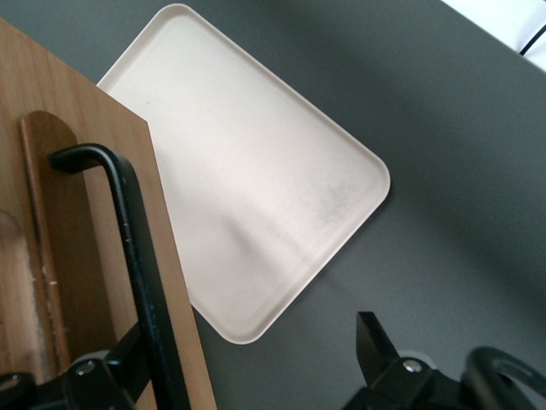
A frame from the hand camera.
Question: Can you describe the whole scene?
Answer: A pale, flat tray with rounded corners lies on a dark grey surface. On the left, a wooden piece with a curved black handle covers part of the view. Black gripper parts show along the bottom edge.

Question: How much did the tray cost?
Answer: The photo can't tell us its price.

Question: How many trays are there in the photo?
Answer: There is one tray in the photo.

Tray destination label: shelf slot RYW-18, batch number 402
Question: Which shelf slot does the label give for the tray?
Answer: Shelf slot RYW-18.

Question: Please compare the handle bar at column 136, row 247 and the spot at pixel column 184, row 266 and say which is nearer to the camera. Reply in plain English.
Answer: I'd say the handle bar at column 136, row 247.

